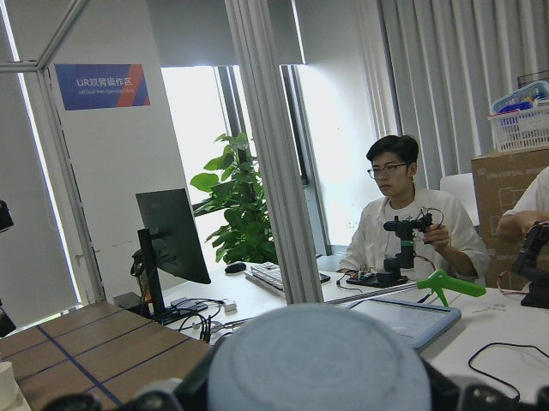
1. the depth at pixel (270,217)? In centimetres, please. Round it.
The depth is 64 centimetres.
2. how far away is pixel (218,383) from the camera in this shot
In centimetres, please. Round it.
That's 11 centimetres.
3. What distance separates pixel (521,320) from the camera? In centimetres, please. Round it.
Close to 92 centimetres.
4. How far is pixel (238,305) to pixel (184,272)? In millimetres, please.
Around 226 millimetres.
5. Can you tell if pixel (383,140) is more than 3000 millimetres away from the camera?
no
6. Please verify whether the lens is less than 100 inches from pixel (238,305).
yes
